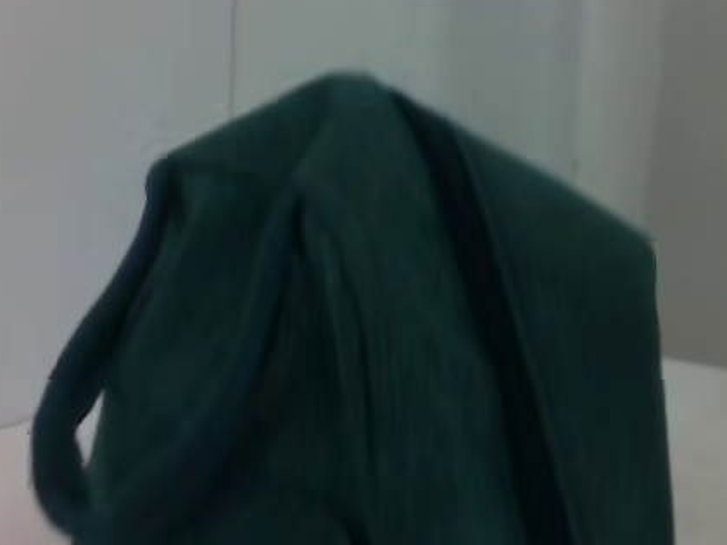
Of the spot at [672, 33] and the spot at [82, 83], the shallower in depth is the spot at [82, 83].
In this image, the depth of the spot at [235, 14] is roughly 2 ft.
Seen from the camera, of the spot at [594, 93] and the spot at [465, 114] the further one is the spot at [594, 93].
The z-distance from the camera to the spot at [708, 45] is 5 ft.
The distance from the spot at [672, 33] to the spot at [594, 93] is 1 ft.
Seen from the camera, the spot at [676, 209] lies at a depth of 5 ft.
